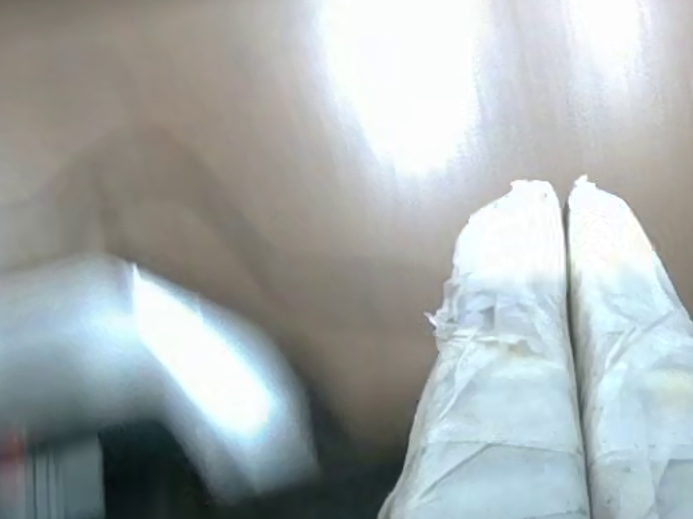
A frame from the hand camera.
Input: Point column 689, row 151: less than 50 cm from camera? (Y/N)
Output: N.
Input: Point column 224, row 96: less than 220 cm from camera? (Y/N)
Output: Y.
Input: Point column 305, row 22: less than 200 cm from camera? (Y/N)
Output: Y.
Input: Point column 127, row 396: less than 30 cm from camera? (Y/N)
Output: N.
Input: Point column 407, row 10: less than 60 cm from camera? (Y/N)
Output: N.
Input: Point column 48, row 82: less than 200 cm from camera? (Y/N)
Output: Y.
